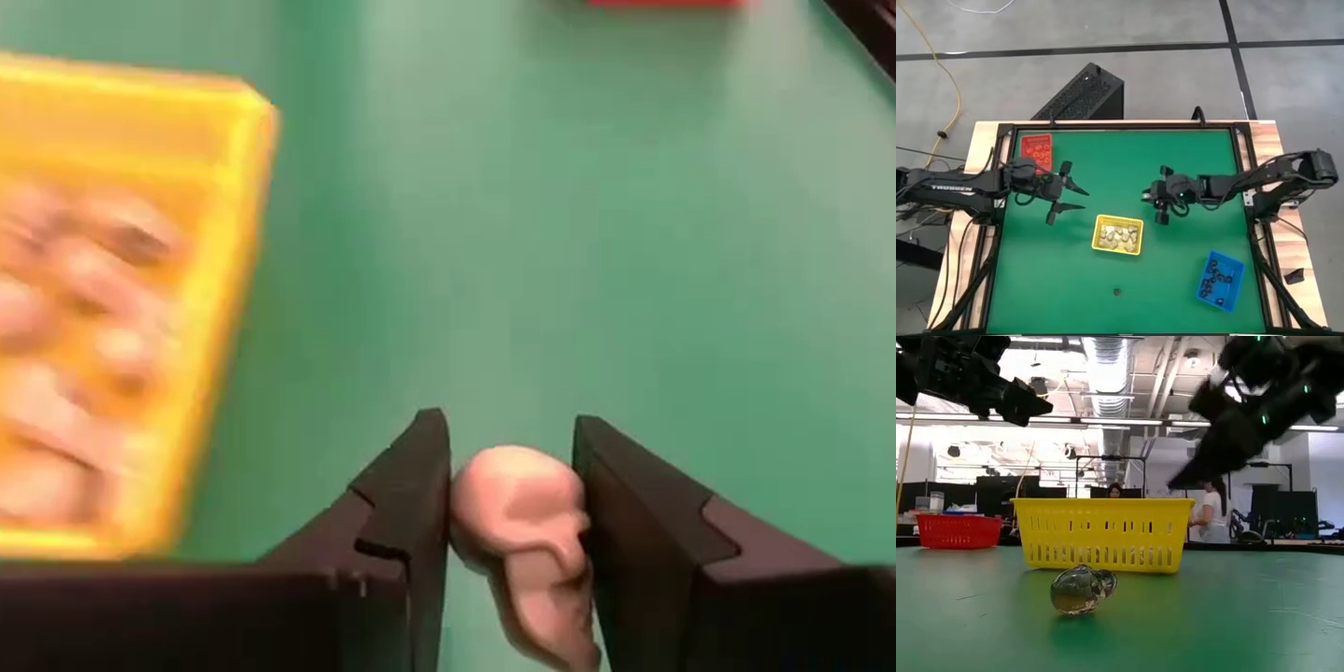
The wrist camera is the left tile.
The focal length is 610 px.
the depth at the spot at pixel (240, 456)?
0.20 m
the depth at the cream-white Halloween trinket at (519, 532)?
0.08 m
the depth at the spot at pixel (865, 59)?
0.39 m
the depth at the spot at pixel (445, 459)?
0.09 m
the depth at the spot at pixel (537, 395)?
0.23 m
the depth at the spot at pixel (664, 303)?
0.26 m
